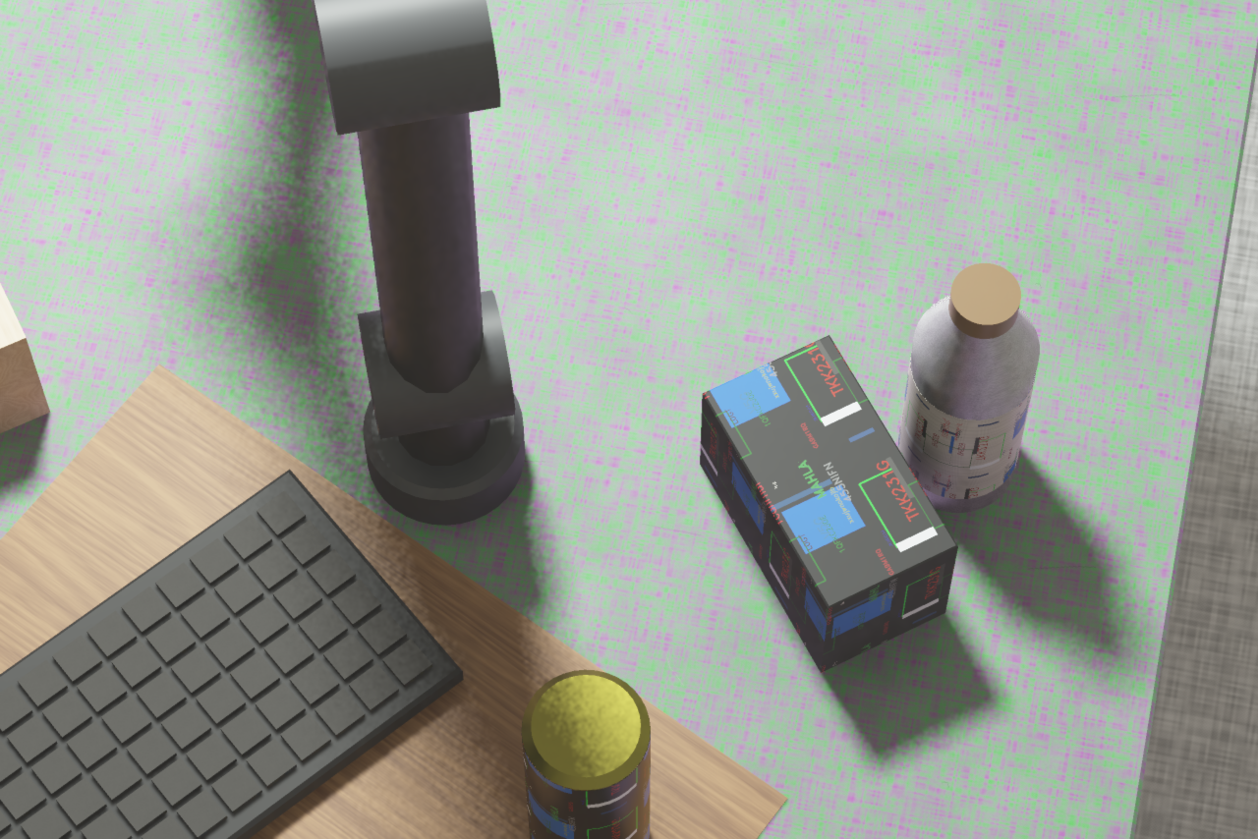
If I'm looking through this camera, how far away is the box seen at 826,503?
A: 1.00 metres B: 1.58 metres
B
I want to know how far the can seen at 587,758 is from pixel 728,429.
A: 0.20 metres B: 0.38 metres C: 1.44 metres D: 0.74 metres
A
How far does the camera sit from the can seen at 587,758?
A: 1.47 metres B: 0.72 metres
A
